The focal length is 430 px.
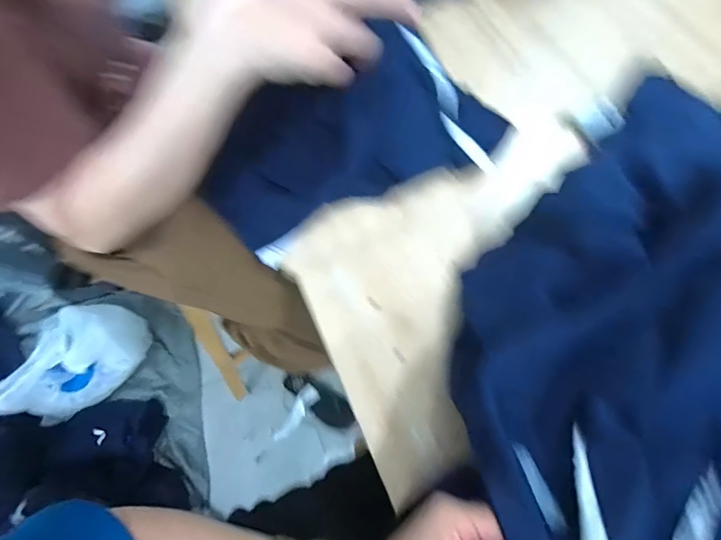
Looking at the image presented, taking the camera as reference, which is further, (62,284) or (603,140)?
(62,284)

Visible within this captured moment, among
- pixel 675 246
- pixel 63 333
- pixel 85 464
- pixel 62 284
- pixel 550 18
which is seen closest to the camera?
pixel 675 246

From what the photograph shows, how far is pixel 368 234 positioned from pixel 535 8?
48.9cm

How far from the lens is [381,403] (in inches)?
18.52

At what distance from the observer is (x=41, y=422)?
1.189 metres

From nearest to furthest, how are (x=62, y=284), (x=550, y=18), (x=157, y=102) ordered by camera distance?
(x=157, y=102) < (x=550, y=18) < (x=62, y=284)

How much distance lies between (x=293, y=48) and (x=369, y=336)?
12.38 inches

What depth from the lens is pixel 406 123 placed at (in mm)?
564

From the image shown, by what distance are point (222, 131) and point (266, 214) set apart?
0.895ft

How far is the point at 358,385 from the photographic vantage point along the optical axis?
0.478 m

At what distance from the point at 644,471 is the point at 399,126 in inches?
17.01

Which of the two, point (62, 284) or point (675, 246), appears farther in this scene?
point (62, 284)

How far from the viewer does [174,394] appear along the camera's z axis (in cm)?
120.7

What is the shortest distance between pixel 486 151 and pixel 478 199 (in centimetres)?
7.5

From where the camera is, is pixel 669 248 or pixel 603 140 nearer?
pixel 669 248

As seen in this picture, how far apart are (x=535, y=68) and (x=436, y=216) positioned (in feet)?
0.947

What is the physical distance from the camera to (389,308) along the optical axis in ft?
1.686

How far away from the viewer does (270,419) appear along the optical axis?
120.5 cm

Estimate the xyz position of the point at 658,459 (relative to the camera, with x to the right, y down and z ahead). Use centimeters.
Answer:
(21.0, 13.5, 32.3)

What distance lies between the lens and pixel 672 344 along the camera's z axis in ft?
1.161

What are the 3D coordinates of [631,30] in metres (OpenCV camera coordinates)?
(0.415, -0.370, 0.700)

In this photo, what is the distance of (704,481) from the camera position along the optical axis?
0.343 m

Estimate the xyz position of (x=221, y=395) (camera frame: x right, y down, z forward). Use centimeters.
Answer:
(-39.9, 35.9, 121.6)
